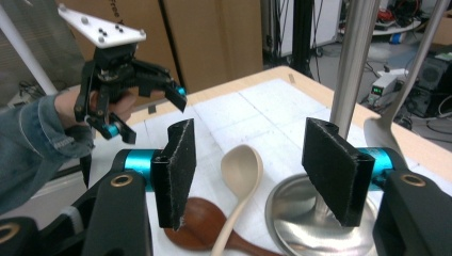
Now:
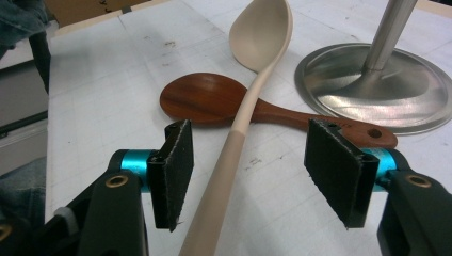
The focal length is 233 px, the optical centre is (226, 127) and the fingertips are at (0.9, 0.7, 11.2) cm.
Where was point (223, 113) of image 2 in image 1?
[206, 241]
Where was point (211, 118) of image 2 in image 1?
[197, 245]
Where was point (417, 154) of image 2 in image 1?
out of view
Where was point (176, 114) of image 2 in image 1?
[173, 237]
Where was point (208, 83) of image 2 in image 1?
[200, 207]
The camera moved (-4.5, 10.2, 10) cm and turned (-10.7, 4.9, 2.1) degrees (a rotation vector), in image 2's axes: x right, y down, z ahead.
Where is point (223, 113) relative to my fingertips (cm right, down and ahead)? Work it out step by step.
In image 1: (206, 241)
Lens distortion: small
Corrected for the turn = (206, 241) rotated by (10.7, -4.9, -2.1) degrees = (191, 193)
Parallax in y = 193 − 113 = 80 px
Pixels from centre = 193 − 127 = 66 px
Depth = (focal length × move down − pixels from centre × move ahead) / parallax = (233 × 10.2 − 66 × 10) / 80 = (2376.6 − 660) / 80 = 1716.6 / 80 = 21.5 cm
Right of the camera = (x − centre x) × depth / focal length = (223 − 226) × 21.5 / 233 = -0.3 cm
Down from the camera = (y − centre y) × depth / focal length = (113 − 127) × 21.5 / 233 = -1.3 cm
Offset = (right, down, depth) − fingertips = (-0.3, -1.3, 21.5) − (0.9, 0.7, 11.2) = (-1.2, -2.0, 10.3) cm
Between the fingers? no
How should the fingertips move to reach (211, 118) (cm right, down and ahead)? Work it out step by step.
In image 1: (197, 245)
Lens distortion: small
Corrected for the turn = (197, 245) rotated by (10.7, -4.9, -2.1) degrees = (183, 197)
Parallax in y = 197 − 118 = 79 px
Pixels from centre = 197 − 127 = 70 px
Depth = (focal length × move down − pixels from centre × move ahead) / parallax = (233 × 10.2 − 70 × 10) / 79 = (2376.6 − 700) / 79 = 1676.6 / 79 = 21.2 cm
Right of the camera = (x − centre x) × depth / focal length = (211 − 226) × 21.2 / 233 = -1.4 cm
Down from the camera = (y − centre y) × depth / focal length = (118 − 127) × 21.2 / 233 = -0.8 cm
Offset = (right, down, depth) − fingertips = (-1.4, -0.8, 21.2) − (0.9, 0.7, 11.2) = (-2.3, -1.5, 10.0) cm
Between the fingers? no
